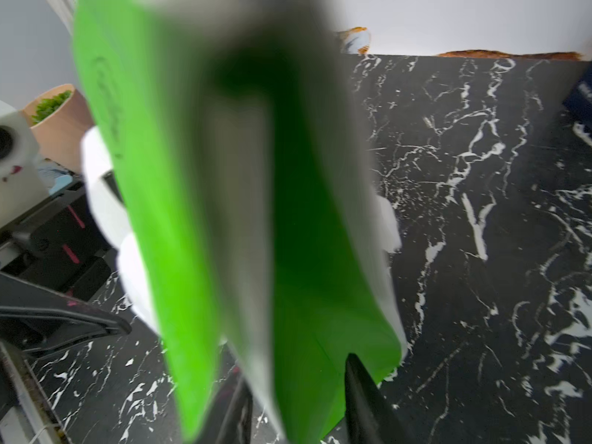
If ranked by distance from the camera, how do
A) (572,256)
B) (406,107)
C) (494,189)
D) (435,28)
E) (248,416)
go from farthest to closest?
1. (435,28)
2. (406,107)
3. (494,189)
4. (572,256)
5. (248,416)

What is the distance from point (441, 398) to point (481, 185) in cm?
22.1

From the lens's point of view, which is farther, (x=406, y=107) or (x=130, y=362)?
(x=406, y=107)

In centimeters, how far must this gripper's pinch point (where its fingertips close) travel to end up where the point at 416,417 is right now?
18.0

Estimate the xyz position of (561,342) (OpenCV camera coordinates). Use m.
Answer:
(0.223, 0.094, 0.204)

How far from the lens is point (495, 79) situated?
36.8 cm

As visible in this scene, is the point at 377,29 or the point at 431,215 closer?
the point at 431,215

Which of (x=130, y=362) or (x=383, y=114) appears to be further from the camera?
(x=383, y=114)

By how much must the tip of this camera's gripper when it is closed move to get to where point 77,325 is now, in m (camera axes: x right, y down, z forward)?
(-0.136, 0.007, 0.059)

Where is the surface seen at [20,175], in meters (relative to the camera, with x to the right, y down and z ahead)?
(-0.172, -0.027, 0.157)

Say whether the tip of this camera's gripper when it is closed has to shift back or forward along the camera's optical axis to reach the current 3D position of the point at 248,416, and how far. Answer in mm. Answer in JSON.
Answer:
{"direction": "back", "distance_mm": 30}

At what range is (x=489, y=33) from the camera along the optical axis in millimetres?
396

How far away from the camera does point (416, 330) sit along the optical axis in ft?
0.775

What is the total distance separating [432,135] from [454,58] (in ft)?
0.573

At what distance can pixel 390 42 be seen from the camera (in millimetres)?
480

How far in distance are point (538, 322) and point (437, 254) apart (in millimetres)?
94

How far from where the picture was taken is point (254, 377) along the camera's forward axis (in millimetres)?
75

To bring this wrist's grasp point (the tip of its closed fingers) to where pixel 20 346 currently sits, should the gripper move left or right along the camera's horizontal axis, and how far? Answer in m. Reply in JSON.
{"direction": "left", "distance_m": 0.165}

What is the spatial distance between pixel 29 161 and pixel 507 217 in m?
0.400

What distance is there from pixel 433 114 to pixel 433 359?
1.020 ft

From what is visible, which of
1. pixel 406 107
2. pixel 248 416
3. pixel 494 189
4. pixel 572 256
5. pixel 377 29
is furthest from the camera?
pixel 377 29

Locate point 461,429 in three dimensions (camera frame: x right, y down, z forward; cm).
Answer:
(13.3, 15.4, 19.4)

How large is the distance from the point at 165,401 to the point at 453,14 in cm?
64.8

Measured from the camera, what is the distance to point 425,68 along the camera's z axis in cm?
42.3

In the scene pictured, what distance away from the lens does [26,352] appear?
0.496ft

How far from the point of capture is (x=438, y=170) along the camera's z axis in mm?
317

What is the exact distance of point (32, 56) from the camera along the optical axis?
20.11 inches
